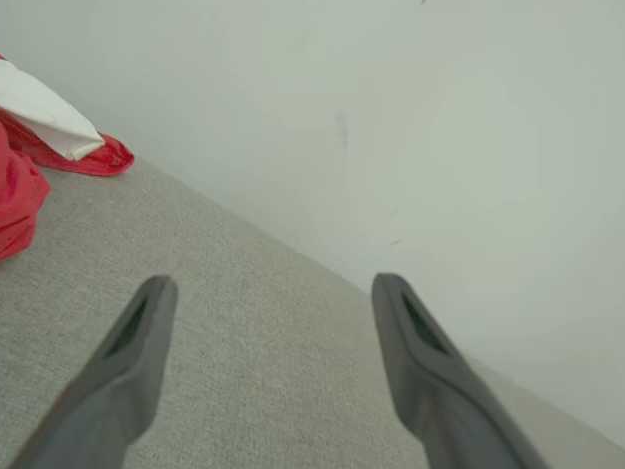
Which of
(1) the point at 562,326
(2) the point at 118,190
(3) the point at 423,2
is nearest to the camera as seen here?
(2) the point at 118,190

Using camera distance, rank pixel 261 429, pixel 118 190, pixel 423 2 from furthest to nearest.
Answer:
1. pixel 423 2
2. pixel 118 190
3. pixel 261 429

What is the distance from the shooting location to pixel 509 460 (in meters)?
0.07

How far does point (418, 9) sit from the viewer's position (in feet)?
1.71

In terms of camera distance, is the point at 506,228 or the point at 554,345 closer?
the point at 506,228

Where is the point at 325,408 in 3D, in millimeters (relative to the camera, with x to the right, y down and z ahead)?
(7, 99, 289)

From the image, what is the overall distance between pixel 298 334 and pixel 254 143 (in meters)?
0.32

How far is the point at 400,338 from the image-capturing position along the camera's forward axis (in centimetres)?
8.6

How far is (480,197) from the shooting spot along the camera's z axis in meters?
0.65

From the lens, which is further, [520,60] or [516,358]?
[516,358]

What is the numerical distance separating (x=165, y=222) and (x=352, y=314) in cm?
16.8

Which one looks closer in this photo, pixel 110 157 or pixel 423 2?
pixel 110 157

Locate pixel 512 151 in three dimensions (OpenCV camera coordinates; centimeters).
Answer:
(23.7, -10.0, 61.7)

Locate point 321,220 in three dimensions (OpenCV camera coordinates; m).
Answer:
(0.010, -0.018, 0.653)

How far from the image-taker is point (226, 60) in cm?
53.4

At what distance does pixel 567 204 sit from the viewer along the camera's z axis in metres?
0.66

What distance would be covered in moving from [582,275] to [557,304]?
56mm

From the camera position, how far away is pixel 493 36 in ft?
1.78

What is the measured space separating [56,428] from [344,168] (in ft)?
1.84

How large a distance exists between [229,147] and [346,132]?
14.0 cm

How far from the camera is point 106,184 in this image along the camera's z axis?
1.055ft

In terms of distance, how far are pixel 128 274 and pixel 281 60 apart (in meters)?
0.35

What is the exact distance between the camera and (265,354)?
29.0cm
